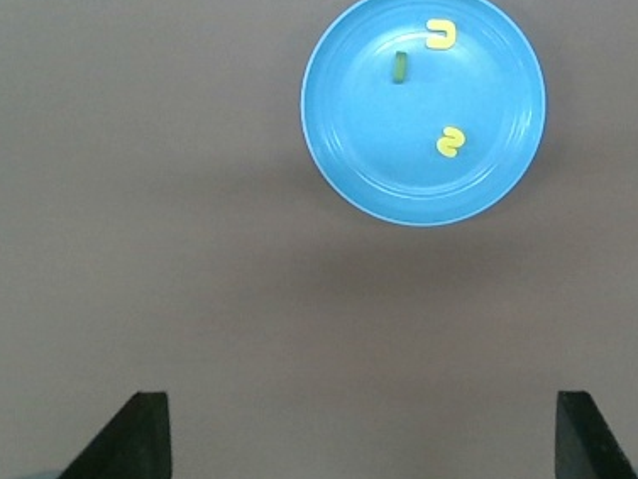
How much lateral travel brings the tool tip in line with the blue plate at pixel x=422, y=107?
right by 2.3 cm
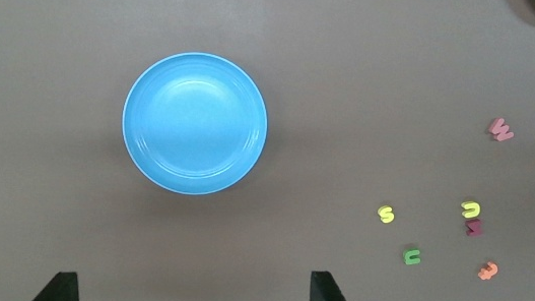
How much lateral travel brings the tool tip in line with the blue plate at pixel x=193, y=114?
left by 2.9 cm
